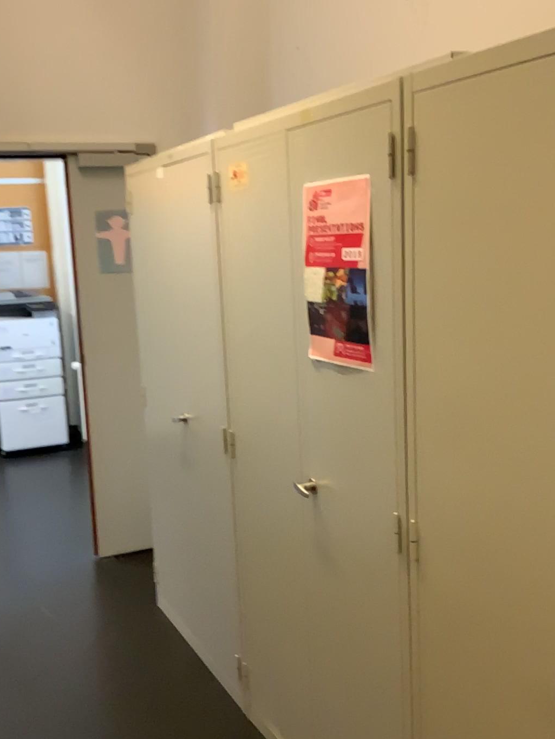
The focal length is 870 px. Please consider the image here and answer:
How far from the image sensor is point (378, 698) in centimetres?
207

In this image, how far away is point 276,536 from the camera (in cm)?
254

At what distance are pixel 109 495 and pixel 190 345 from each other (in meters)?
1.74

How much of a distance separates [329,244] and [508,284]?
65 centimetres

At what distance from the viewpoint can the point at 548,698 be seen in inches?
59.2

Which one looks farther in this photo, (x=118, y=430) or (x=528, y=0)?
(x=118, y=430)

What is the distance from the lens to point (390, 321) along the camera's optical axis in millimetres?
1866

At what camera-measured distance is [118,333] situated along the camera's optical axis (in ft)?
14.7

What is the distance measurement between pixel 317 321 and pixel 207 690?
1599 mm

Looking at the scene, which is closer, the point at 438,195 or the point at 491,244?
the point at 491,244

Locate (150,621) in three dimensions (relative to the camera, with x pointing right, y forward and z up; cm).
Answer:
(-55, 369, -109)

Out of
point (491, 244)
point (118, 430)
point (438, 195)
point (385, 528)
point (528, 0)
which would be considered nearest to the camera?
point (491, 244)

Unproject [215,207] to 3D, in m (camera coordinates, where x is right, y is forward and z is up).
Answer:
(-0.20, 2.74, 0.51)

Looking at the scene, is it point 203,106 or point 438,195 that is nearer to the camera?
point 438,195

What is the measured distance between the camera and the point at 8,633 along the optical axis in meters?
3.56

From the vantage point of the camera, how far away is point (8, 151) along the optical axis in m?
3.90

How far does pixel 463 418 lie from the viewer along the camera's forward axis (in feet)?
5.44

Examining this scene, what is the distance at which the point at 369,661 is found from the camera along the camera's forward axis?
208cm

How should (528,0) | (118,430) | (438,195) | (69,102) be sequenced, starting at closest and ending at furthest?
1. (438,195)
2. (528,0)
3. (69,102)
4. (118,430)

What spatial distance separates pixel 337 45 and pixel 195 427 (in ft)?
5.35

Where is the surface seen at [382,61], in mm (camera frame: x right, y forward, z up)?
(381, 3221, 1125)

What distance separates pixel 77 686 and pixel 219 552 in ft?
2.48

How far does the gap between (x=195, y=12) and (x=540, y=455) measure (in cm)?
343
